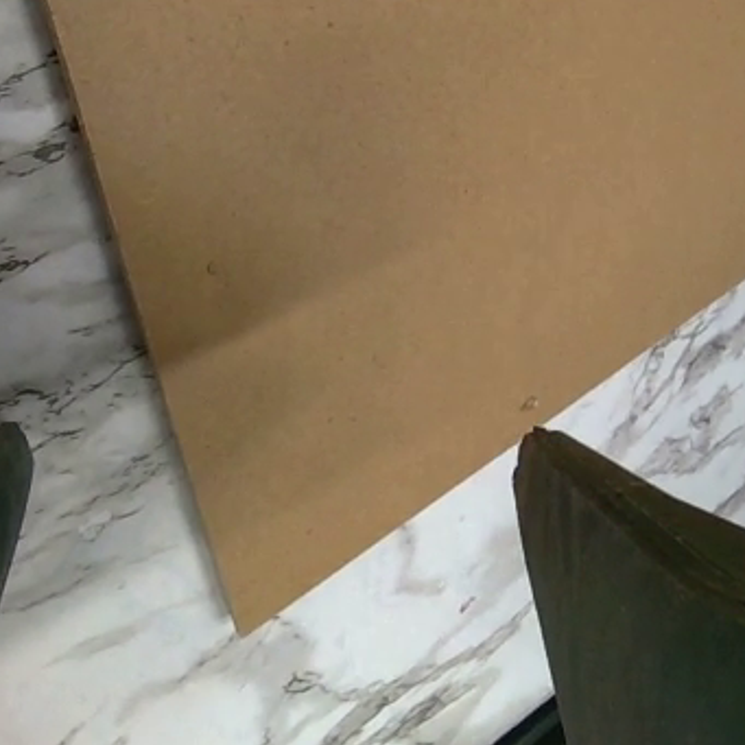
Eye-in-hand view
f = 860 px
Looking at the gripper, is the brown backing board near (453,95) off to its left or its right?
Right.
gripper pushed 4 cm where it points... still short of the brown backing board near (453,95)?
Yes.
